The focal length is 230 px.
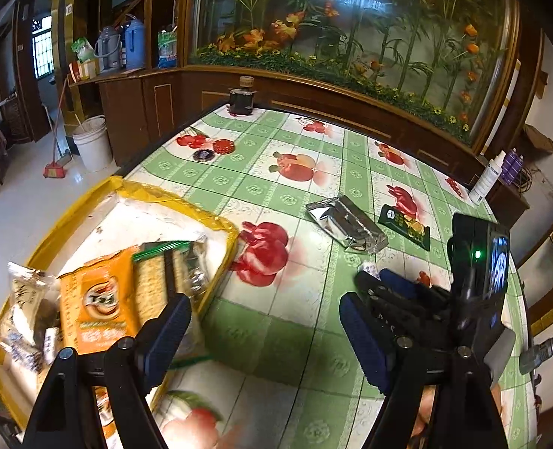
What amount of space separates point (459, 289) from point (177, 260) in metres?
0.200

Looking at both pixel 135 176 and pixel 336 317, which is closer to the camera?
pixel 336 317

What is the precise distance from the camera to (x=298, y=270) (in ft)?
0.792

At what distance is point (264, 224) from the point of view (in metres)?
0.278

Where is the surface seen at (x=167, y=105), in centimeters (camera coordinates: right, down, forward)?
(-64.5, -73.0, 115.0)

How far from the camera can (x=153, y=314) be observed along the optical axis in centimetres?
13.2

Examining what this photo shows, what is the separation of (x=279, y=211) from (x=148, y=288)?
0.626ft

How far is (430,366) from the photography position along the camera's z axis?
5.8cm

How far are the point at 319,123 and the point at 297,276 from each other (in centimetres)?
42.1

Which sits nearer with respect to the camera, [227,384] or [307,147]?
[227,384]

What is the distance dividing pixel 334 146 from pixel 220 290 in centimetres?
37.9

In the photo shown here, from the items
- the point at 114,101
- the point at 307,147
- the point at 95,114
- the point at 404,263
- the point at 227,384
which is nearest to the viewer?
the point at 227,384

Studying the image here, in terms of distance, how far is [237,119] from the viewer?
480 millimetres

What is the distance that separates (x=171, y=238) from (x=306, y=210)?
0.571 ft

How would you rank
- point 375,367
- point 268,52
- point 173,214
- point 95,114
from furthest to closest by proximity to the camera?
point 95,114, point 268,52, point 173,214, point 375,367

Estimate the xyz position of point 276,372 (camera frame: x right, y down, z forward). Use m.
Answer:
(0.001, 0.125, 0.167)

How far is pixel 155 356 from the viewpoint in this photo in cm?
6.5

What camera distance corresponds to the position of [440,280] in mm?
263

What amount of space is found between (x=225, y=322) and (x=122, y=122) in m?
1.571

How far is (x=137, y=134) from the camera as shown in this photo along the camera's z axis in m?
1.220

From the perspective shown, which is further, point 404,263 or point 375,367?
point 404,263

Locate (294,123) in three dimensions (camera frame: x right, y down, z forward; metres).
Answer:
(0.043, -0.236, 0.504)

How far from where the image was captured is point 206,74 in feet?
3.397
